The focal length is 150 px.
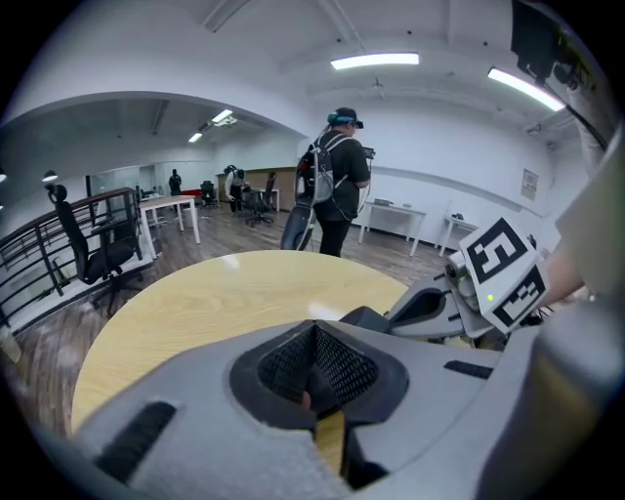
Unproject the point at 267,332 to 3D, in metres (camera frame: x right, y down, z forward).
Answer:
(-0.029, 0.053, 0.083)

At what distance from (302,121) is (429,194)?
3.30 meters

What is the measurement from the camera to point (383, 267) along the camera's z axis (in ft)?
6.27

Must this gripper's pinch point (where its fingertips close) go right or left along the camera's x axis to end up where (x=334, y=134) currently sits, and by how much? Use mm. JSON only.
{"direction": "right", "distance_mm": 157}

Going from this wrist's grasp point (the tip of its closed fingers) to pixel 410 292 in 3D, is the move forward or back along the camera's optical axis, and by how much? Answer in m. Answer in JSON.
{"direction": "forward", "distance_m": 0.071}

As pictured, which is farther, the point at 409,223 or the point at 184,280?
the point at 409,223

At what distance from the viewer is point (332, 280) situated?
12.06 inches

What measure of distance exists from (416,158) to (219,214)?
531.5cm

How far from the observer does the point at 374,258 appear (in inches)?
84.20

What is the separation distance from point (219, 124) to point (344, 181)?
5.03 m

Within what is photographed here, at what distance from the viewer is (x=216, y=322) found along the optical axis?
0.589ft

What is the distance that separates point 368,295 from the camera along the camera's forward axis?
0.888 feet

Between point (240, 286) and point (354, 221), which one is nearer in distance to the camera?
point (240, 286)

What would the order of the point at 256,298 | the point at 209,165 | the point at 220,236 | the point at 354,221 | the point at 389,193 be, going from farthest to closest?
the point at 209,165 → the point at 354,221 → the point at 389,193 → the point at 220,236 → the point at 256,298

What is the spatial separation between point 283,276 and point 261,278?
46 millimetres

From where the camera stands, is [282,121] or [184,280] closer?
[184,280]

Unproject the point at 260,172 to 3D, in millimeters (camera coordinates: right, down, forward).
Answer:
(-1813, -2615, 4620)

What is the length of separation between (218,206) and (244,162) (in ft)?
6.53

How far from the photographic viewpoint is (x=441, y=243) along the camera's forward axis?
2.64 meters

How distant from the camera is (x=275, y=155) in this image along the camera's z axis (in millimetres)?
4081

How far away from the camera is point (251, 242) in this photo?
2.28 meters

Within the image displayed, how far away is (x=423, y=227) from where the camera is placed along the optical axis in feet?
9.13

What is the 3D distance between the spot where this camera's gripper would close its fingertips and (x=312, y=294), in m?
0.16

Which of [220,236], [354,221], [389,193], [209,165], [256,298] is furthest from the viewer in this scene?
[209,165]

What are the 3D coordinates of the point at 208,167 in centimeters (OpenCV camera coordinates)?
(-447.3, -345.9, 509.6)

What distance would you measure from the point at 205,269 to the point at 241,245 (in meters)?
2.04

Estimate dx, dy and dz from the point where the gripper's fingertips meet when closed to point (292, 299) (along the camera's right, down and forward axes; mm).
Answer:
(-43, 36, 136)
